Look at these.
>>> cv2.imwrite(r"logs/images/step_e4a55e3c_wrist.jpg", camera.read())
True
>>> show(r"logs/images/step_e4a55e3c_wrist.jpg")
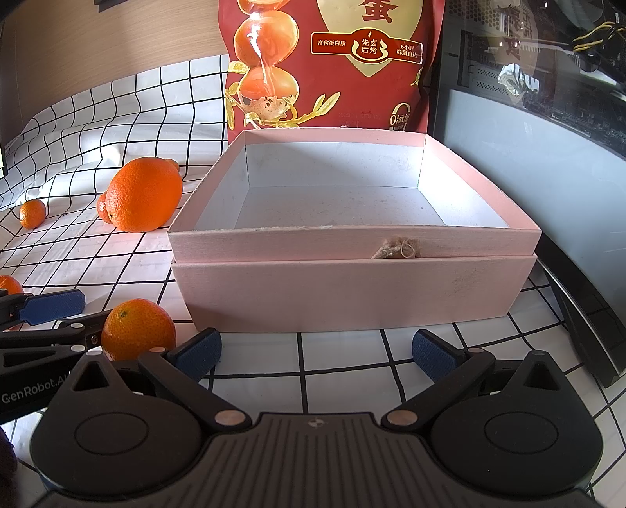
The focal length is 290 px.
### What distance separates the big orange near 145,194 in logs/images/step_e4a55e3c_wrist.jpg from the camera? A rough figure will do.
about 8 inches

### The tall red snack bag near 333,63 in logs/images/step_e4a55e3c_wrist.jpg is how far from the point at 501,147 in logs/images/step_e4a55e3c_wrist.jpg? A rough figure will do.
about 8 inches

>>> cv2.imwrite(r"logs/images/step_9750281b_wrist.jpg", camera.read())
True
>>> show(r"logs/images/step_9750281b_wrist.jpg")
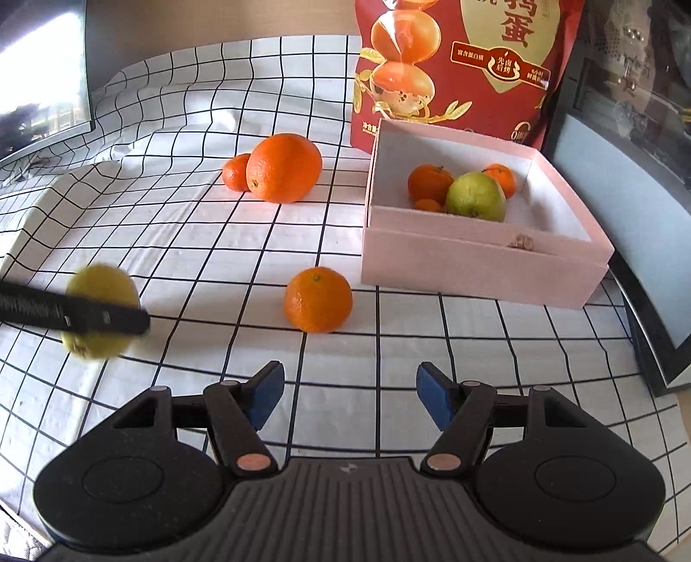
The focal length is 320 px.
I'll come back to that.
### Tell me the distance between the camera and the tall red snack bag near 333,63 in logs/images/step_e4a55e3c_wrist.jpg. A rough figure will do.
about 10 inches

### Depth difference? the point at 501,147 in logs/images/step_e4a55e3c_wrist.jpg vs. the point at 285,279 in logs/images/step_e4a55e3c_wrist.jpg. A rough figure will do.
about 3 inches

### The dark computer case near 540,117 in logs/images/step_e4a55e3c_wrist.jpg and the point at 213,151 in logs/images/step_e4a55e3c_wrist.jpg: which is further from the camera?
the point at 213,151 in logs/images/step_e4a55e3c_wrist.jpg

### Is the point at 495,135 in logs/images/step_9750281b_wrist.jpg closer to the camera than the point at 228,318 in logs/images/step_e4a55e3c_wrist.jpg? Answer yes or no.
no

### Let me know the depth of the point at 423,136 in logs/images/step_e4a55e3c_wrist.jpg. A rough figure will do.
about 11 inches

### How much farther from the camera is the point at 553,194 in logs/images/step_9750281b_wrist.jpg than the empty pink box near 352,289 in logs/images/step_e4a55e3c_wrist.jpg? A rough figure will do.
6 inches

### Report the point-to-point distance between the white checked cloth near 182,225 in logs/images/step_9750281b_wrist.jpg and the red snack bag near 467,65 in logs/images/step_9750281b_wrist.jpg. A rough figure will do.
about 14 inches

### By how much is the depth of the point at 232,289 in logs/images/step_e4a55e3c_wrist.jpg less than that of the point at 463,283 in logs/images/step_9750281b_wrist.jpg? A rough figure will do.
4 inches

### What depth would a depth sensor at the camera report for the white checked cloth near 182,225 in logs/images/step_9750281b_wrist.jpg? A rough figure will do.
about 11 inches

